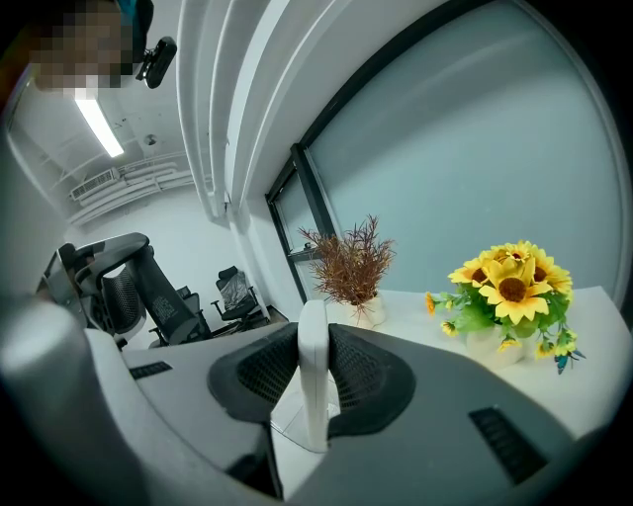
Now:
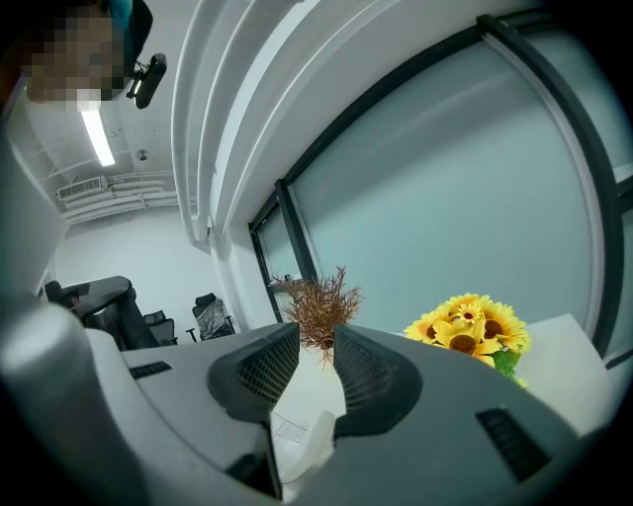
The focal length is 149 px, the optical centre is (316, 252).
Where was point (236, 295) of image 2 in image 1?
[258, 265]
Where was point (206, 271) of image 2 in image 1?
[226, 245]
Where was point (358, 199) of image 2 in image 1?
[382, 157]
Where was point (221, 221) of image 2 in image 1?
[237, 195]
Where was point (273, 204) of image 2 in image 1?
[289, 171]
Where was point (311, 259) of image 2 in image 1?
[331, 224]
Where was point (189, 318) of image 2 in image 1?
[213, 291]
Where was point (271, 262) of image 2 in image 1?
[290, 231]
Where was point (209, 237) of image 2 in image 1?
[227, 212]
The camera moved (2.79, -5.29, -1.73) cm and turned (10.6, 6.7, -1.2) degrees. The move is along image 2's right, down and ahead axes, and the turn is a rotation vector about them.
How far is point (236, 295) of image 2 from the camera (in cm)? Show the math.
Match in image 1: (258, 265)
Lens distortion: small
Without the rotation = (258, 265) rotated by (-10.6, -6.7, 1.2) degrees = (234, 294)
Shift in x = 234 - 236 = -2 px, too small to triangulate
Depth by eye ≈ 220.9 cm
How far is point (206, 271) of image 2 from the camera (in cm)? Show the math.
Match in image 1: (226, 245)
Lens distortion: too large to triangulate
Depth by eye ≈ 224.4 cm
